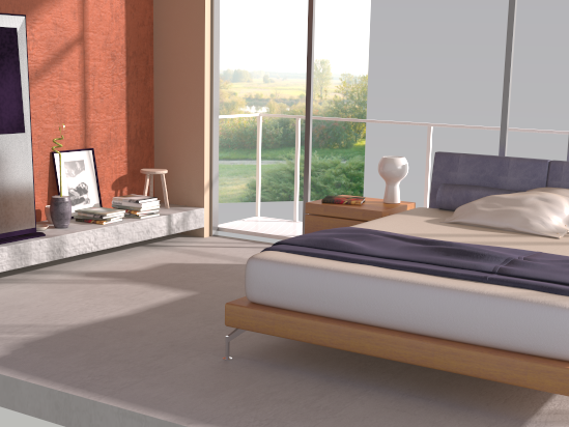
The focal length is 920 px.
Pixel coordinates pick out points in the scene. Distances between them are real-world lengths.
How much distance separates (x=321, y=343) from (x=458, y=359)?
2.37ft

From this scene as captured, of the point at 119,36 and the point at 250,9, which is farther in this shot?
the point at 250,9

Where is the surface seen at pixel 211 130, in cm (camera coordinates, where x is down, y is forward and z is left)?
(-74, 822, 65)

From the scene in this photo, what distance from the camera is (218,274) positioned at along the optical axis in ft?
22.6

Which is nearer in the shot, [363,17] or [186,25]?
[186,25]

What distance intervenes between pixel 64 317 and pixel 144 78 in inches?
128

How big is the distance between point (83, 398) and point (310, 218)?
2.80 m

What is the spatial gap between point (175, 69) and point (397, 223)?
10.5 feet

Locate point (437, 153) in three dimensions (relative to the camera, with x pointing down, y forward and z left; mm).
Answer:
(-431, 6660, -1111)

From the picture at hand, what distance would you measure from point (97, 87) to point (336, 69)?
19.1m

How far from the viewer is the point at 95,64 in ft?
25.5

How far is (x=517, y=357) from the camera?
4.04m

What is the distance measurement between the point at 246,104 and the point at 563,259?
2142 cm

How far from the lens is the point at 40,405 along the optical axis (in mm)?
4458

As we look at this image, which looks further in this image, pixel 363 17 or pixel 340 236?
pixel 363 17

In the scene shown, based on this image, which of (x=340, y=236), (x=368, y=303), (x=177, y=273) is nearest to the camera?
(x=368, y=303)

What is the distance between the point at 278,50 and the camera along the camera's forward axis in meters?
25.7

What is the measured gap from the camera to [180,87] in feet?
27.0

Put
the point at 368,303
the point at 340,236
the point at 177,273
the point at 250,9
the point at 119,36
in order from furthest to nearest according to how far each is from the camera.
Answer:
1. the point at 250,9
2. the point at 119,36
3. the point at 177,273
4. the point at 340,236
5. the point at 368,303

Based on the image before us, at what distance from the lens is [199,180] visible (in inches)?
325

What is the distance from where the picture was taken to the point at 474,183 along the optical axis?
650 cm

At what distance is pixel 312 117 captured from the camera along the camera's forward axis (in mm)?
8552

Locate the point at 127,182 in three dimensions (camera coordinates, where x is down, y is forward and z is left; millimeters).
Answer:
(-271, 8237, 1396)
